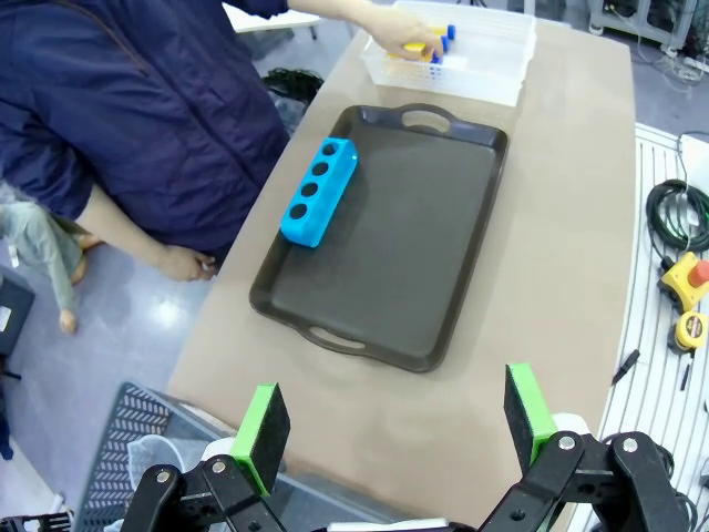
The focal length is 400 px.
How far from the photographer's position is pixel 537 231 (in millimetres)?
531

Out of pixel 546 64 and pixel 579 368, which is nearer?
pixel 579 368

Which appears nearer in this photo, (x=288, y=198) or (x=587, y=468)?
(x=587, y=468)

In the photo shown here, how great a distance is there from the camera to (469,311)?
513 millimetres

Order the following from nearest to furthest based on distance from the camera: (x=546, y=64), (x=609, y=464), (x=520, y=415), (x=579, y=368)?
(x=609, y=464), (x=520, y=415), (x=579, y=368), (x=546, y=64)

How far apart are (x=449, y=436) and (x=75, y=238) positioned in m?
2.346

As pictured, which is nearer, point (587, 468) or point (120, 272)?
point (587, 468)

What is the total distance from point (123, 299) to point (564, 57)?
2.095 meters

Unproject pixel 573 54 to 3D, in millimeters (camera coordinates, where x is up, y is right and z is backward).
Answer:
(435, 431, -640)

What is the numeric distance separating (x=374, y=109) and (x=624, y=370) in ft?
1.970

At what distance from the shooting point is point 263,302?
0.572 meters

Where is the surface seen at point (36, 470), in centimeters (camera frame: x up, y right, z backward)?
(-115.4, -187.3, -158.1)

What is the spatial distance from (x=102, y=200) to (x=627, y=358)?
36.31 inches

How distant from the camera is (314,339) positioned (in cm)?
50.7

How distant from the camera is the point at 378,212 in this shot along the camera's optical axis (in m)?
0.595

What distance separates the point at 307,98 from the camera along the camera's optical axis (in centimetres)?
193.9

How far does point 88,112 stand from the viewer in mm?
458

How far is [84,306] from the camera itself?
1909mm

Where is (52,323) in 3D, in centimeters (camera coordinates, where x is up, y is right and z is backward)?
(-30.8, -185.0, -193.4)

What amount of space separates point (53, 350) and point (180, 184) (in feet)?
6.573

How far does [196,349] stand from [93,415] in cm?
160.2

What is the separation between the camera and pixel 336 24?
2.242 meters

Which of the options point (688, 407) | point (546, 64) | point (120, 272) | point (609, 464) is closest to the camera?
point (609, 464)
